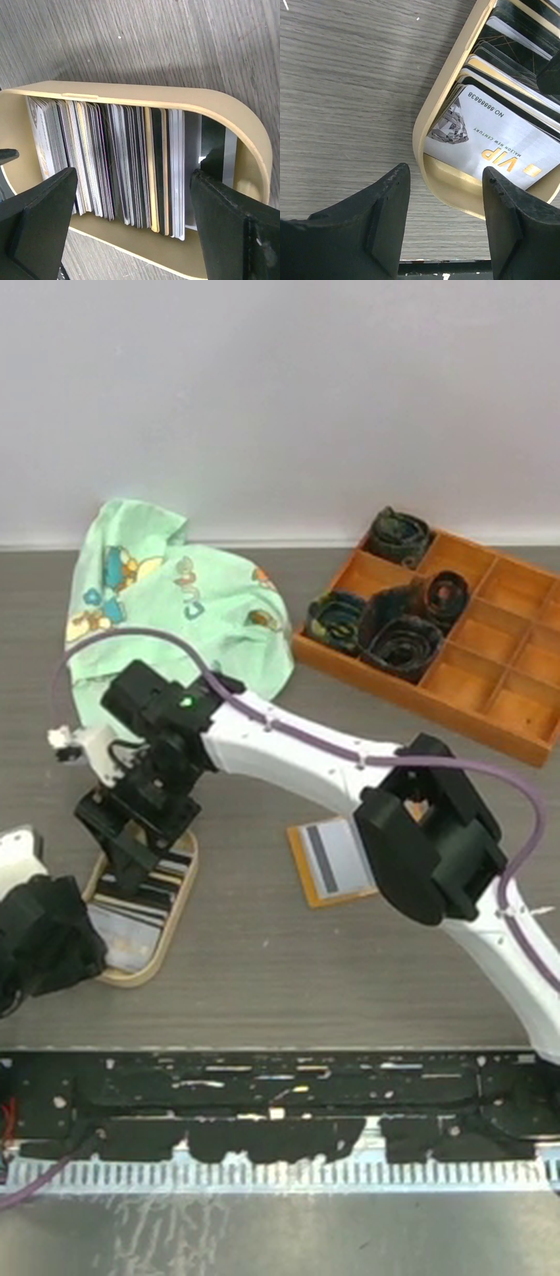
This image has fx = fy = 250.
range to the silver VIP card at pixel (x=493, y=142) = 15 cm.
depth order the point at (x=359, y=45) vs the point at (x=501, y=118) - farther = The point at (x=359, y=45).
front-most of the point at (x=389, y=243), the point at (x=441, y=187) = The point at (x=389, y=243).
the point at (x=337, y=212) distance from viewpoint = 8 cm.
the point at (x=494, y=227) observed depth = 11 cm.
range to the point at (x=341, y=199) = 18 cm.
